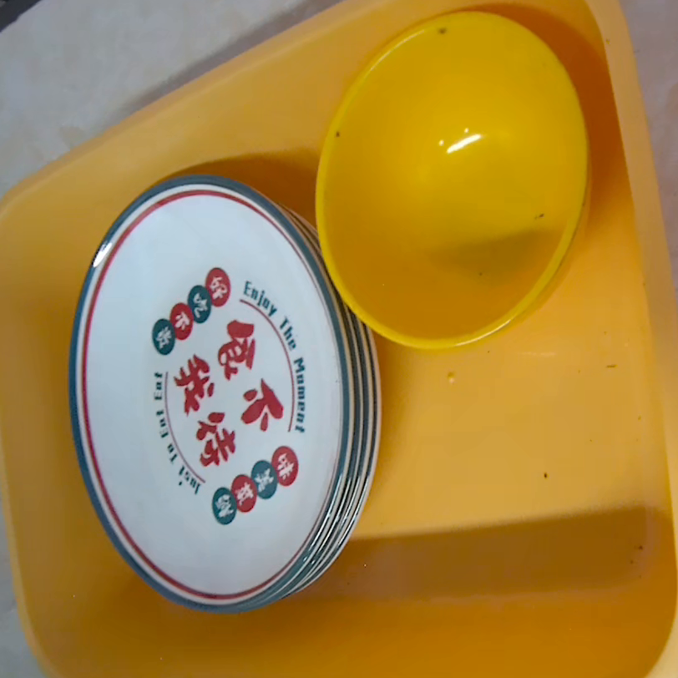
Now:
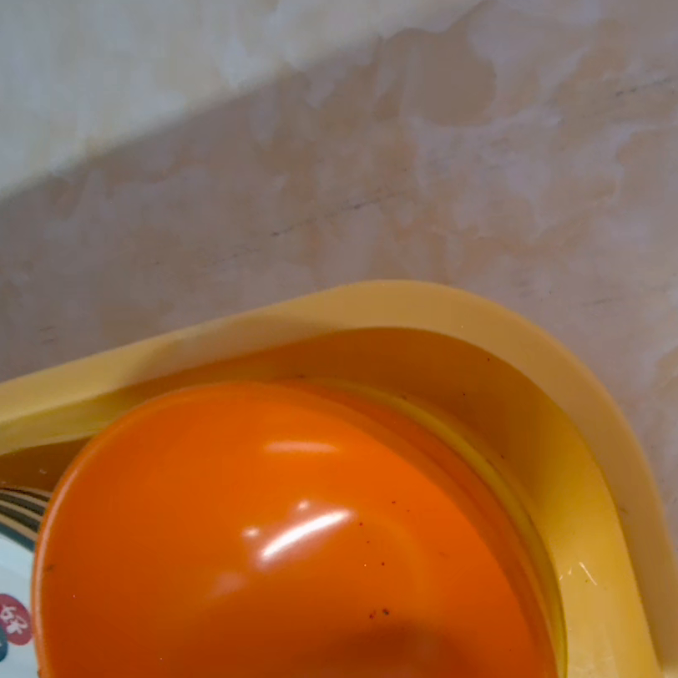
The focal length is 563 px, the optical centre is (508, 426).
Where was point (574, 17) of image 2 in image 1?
out of view
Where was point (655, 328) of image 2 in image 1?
[668, 66]
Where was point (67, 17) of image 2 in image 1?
out of view
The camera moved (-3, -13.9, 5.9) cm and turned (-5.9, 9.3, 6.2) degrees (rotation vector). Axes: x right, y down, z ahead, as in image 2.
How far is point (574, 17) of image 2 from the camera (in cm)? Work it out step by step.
Same point in image 1: out of view, so can't triangulate
Depth ≈ 15.4 cm
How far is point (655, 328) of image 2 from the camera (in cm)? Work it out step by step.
Same point in image 1: (668, 66)
Lens distortion: small, but non-square pixels can throw off triangulation
Depth ≈ 16.2 cm
